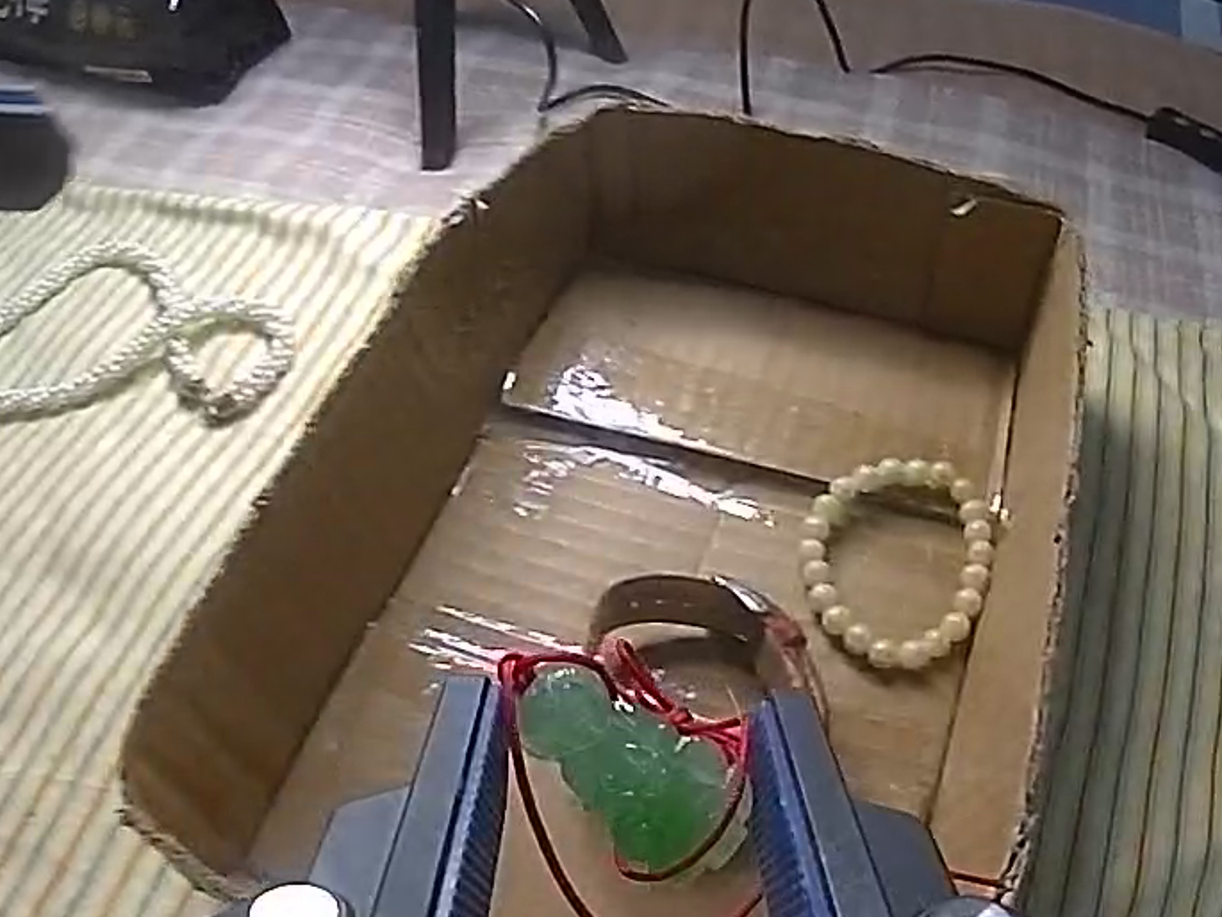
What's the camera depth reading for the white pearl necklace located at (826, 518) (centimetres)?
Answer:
30.5 cm
